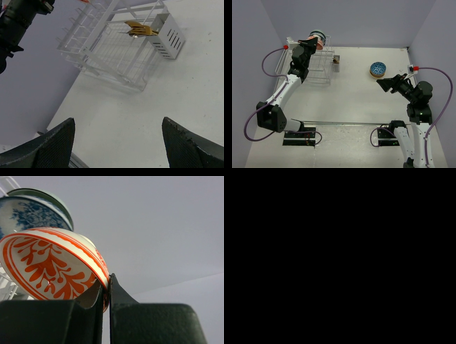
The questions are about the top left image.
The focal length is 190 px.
Let me know the depth of the spot at (27,26). Use centimeters. Digits only. 45.9
Let me know the depth of the yellow-brown utensil @ (138,28). Use centimeters. Digits only. 48.7
Let me know the depth of the spot at (11,120). Use centimeters. Digits only. 82.1
